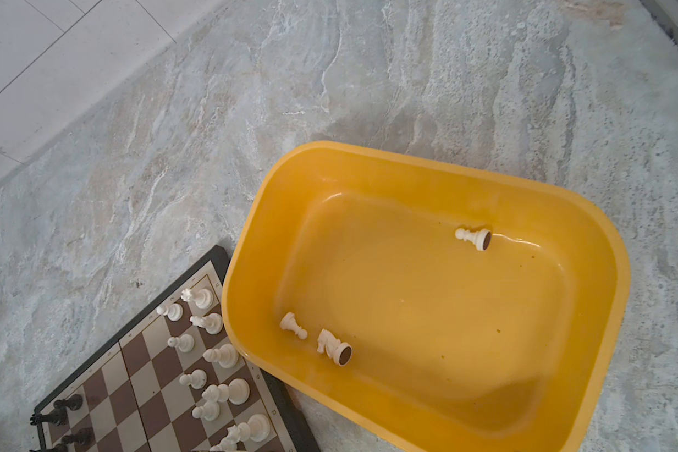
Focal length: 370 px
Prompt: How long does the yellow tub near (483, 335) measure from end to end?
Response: Estimated 25.0 cm.

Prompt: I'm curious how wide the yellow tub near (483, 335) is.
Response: About 16.6 cm, judging by the image.

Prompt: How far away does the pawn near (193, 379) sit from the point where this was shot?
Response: The pawn near (193, 379) sits about 34.3 cm away.

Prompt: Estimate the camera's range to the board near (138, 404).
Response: About 36.7 cm from the camera.

